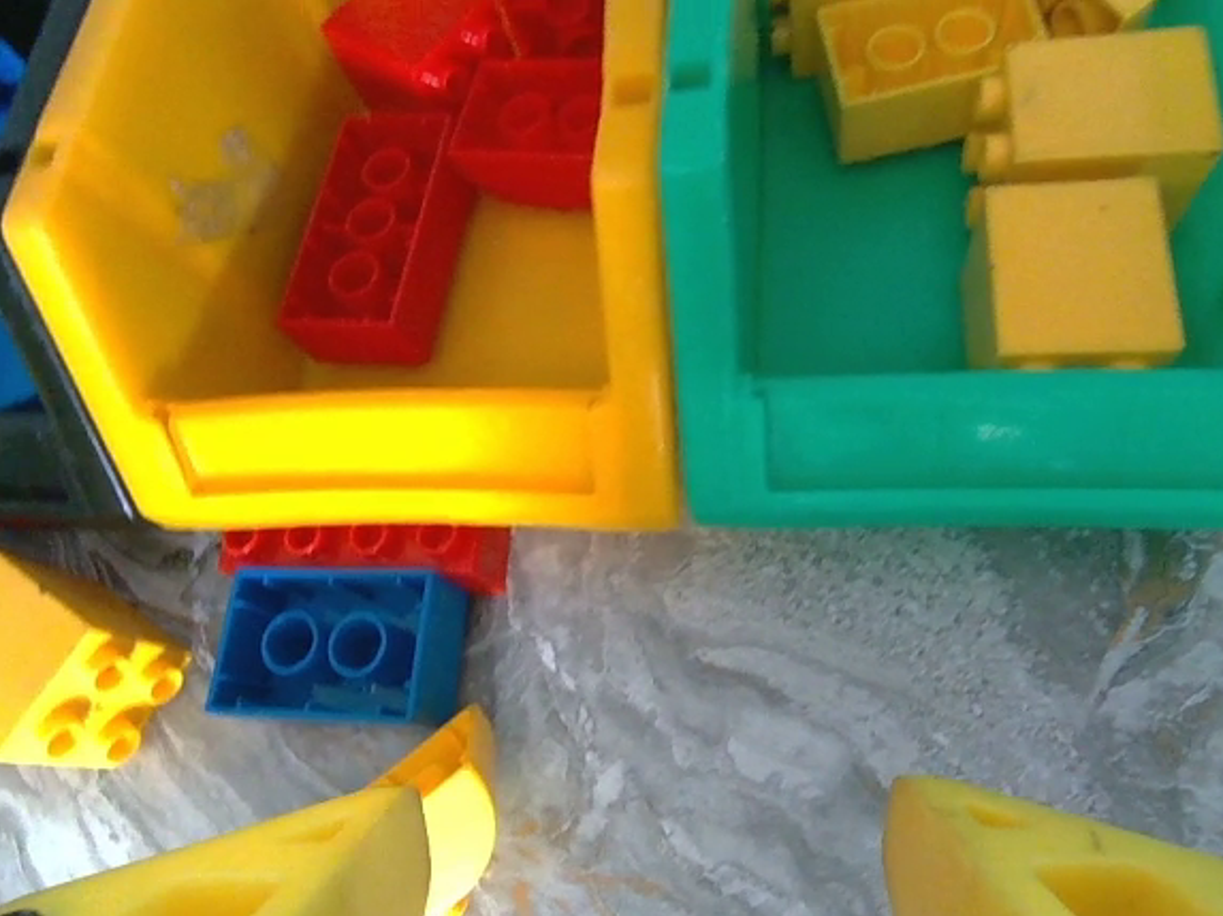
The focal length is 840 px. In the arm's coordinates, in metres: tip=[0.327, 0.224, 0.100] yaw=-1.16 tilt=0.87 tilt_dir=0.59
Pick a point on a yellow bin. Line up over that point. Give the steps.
Yellow bin: pixel (178, 159)
Spot straight below the gripper: (739, 840)
Gap right in the picture ≈ -0.107 m
Gap up in the picture ≈ 0.137 m
Picture right, in the arm's axes = (cos(yaw), sin(yaw)) = (cos(-1.16), sin(-1.16)) = (0.399, -0.917)
Picture up, in the arm's axes = (-sin(yaw), cos(yaw)) = (0.917, 0.399)
Move = gap right * picture right + gap up * picture up = -0.107 * (0.399, -0.917) + 0.137 * (0.917, 0.399) = (0.083, 0.153) m
New position = tip + move = (0.327, 0.224) + (0.083, 0.153) = (0.410, 0.377) m
Distance to move = sqrt(0.083^2 + 0.153^2) = 0.174 m
Already lined up (within 0.02 m)? 0.174 >= 0.02, so no
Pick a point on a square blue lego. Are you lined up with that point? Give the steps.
Square blue lego: pixel (342, 645)
Spot straight below the gripper: (739, 840)
Gap right in the picture ≈ -0.079 m
Gap up in the picture ≈ 0.039 m
Picture right, in the arm's axes = (cos(yaw), sin(yaw)) = (cos(-1.16), sin(-1.16)) = (0.399, -0.917)
Picture up, in the arm's axes = (-sin(yaw), cos(yaw)) = (0.917, 0.399)
Move = gap right * picture right + gap up * picture up = -0.079 * (0.399, -0.917) + 0.039 * (0.917, 0.399) = (0.004, 0.088) m
New position = tip + move = (0.327, 0.224) + (0.004, 0.088) = (0.331, 0.312) m
Distance to move = sqrt(0.004^2 + 0.088^2) = 0.088 m
Lined up (within 0.02 m)? 0.088 >= 0.02, so no
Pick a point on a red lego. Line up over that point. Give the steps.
Red lego: pixel (376, 261)
Spot straight below the gripper: (739, 840)
Gap right in the picture ≈ -0.077 m
Gap up in the picture ≈ 0.132 m
Picture right, in the arm's axes = (cos(yaw), sin(yaw)) = (cos(-1.16), sin(-1.16)) = (0.399, -0.917)
Picture up, in the arm's axes = (-sin(yaw), cos(yaw)) = (0.917, 0.399)
Move = gap right * picture right + gap up * picture up = -0.077 * (0.399, -0.917) + 0.132 * (0.917, 0.399) = (0.090, 0.123) m
New position = tip + move = (0.327, 0.224) + (0.090, 0.123) = (0.417, 0.347) m
Distance to move = sqrt(0.090^2 + 0.123^2) = 0.152 m
Already lined up (within 0.02 m)? 0.152 >= 0.02, so no
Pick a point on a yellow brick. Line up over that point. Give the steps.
Yellow brick: pixel (1117, 105)
Spot straight below the gripper: (739, 840)
Gap right in the picture ≈ 0.088 m
Gap up in the picture ≈ 0.134 m
Picture right, in the arm's axes = (cos(yaw), sin(yaw)) = (cos(-1.16), sin(-1.16)) = (0.399, -0.917)
Picture up, in the arm's axes = (-sin(yaw), cos(yaw)) = (0.917, 0.399)
Move = gap right * picture right + gap up * picture up = 0.088 * (0.399, -0.917) + 0.134 * (0.917, 0.399) = (0.158, -0.027) m
New position = tip + move = (0.327, 0.224) + (0.158, -0.027) = (0.485, 0.197) m
Distance to move = sqrt(0.158^2 + (-0.027)^2) = 0.160 m
Already lined up (within 0.02 m)? 0.160 >= 0.02, so no
